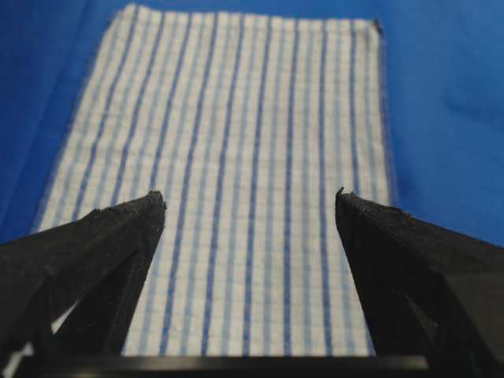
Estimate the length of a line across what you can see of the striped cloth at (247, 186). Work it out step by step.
True span ≈ 25.3 cm
Edge pixels: (52, 174), (389, 196)
Apparent span = √((389 − 52)² + (196 − 174)²) = 338 px
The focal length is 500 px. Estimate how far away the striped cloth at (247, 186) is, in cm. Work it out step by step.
Distance = focal length × true span / apparent span = 500 × 25.3 / 338 = 37.4 cm
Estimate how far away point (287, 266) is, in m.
0.339
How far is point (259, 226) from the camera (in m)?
0.357
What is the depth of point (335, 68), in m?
0.429
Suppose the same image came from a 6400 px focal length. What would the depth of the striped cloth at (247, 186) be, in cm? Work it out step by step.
Distance = focal length × true span / apparent span = 6400 × 25.3 / 338 = 479.1 cm
